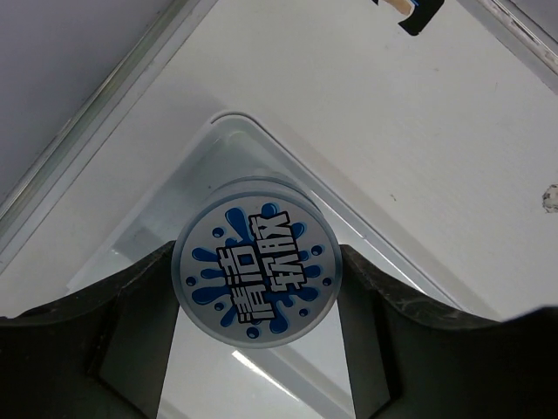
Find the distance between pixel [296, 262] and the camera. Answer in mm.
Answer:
125
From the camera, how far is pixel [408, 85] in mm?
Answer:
227
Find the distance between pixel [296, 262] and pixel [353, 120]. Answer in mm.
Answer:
135
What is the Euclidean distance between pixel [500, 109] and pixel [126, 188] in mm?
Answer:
255
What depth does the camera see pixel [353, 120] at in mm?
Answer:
226
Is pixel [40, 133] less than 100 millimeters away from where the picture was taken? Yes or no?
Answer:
No.
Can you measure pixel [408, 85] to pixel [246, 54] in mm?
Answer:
109
